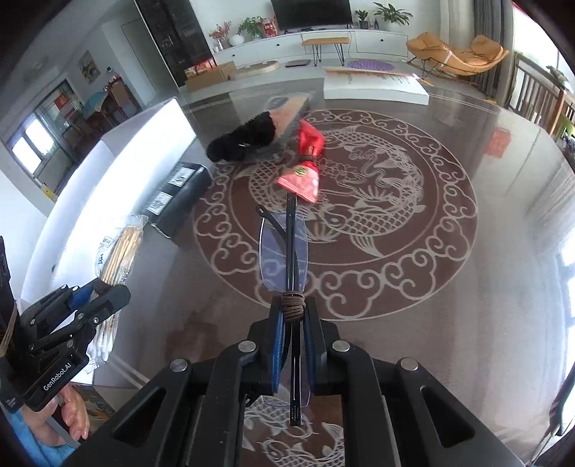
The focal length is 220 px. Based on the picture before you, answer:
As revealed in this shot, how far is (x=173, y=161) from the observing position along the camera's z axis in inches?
13.30

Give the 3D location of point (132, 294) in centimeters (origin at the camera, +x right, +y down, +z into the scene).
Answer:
(-20.6, 6.2, 23.1)

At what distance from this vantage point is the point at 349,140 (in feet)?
0.90

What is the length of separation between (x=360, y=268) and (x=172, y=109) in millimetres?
399

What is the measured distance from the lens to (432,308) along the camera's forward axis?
0.16 meters

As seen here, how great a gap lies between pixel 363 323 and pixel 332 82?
42.8 cm

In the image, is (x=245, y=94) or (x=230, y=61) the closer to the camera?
(x=245, y=94)

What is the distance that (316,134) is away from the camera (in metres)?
0.26

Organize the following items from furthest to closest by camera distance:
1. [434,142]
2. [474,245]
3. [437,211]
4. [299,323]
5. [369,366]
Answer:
1. [434,142]
2. [437,211]
3. [474,245]
4. [299,323]
5. [369,366]

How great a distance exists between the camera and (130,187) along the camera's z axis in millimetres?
261

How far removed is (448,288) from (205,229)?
267mm

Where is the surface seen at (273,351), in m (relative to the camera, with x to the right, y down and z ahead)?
(-0.006, 0.039, 0.077)

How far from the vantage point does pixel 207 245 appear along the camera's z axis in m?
0.24

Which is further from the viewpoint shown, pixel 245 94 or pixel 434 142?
pixel 245 94

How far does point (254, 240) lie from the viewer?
0.23 m

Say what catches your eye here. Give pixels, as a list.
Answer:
- glasses [284, 248]

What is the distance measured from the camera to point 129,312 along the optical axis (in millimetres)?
219

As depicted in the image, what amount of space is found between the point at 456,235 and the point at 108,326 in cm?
34.1
